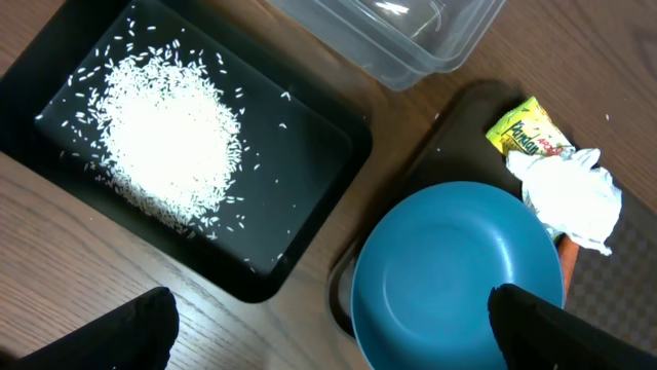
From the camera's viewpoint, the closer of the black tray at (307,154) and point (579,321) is point (579,321).
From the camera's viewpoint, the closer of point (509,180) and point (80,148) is point (80,148).
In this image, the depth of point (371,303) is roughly 0.320 metres.
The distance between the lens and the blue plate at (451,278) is 0.338 metres.
